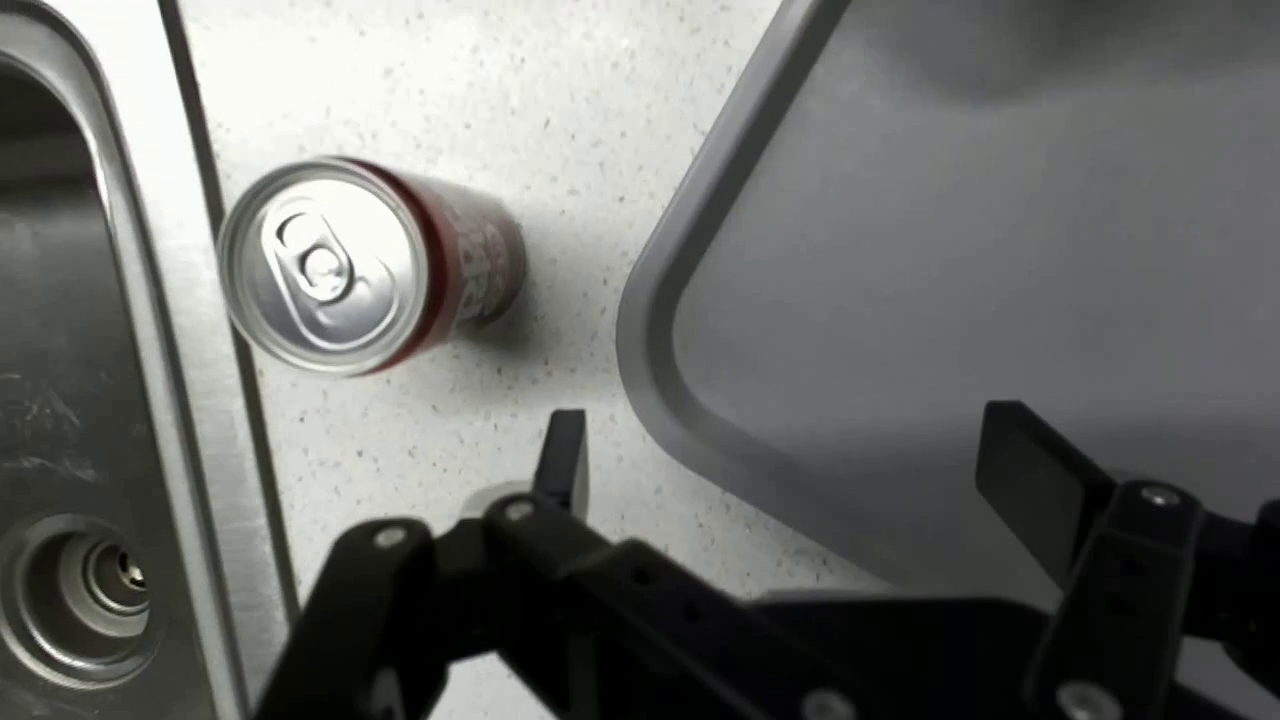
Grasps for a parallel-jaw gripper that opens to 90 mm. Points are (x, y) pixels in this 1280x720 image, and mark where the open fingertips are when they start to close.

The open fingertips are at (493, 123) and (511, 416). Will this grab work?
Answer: No

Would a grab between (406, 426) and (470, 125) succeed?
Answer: Yes

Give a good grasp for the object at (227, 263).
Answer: [[367, 131], [387, 400]]

